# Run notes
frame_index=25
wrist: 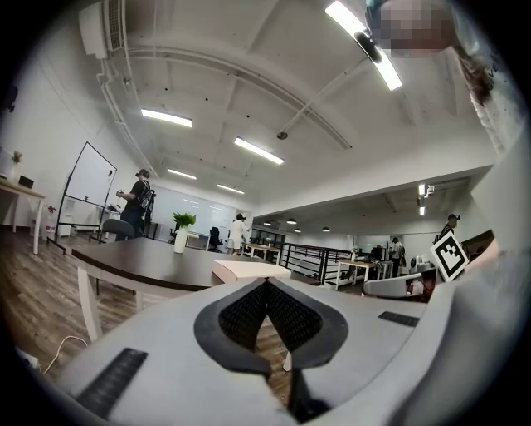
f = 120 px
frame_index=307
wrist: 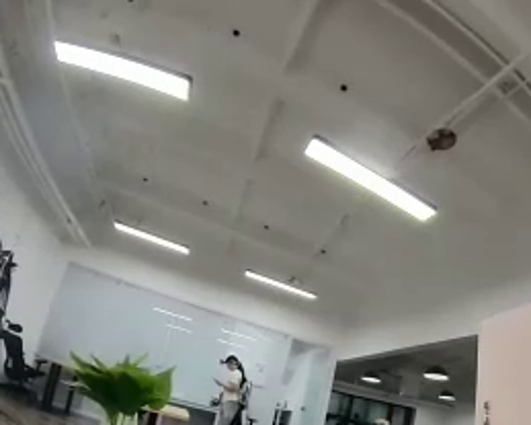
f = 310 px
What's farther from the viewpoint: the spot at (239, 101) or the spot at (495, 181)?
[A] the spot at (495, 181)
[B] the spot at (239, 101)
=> B
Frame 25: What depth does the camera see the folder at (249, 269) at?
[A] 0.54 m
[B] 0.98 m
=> A
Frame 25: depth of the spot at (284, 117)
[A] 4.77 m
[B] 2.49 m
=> B
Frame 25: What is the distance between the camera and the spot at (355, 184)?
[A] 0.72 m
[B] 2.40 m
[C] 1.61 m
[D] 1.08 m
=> B
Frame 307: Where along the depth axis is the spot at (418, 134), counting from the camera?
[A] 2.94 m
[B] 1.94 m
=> A
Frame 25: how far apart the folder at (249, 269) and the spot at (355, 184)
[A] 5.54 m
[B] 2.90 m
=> B
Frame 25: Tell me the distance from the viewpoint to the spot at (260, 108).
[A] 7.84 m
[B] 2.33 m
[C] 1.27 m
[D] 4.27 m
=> B
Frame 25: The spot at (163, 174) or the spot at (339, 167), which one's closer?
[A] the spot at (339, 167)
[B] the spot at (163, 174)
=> A
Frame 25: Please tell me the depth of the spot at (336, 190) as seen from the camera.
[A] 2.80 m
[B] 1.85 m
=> A
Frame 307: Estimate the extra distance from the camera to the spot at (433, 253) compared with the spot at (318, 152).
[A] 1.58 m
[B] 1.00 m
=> A
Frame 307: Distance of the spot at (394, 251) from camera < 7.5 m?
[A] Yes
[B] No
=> A
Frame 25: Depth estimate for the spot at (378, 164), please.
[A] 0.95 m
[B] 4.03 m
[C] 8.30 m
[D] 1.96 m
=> D
